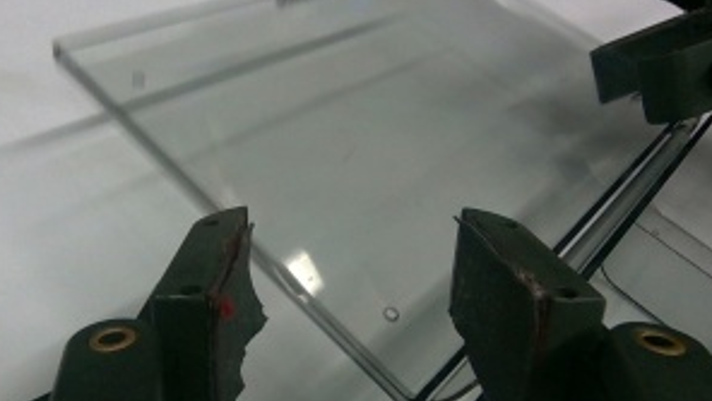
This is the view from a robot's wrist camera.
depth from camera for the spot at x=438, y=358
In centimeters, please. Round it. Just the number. 15
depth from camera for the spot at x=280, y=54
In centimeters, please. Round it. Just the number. 24
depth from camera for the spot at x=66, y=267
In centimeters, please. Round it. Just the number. 14
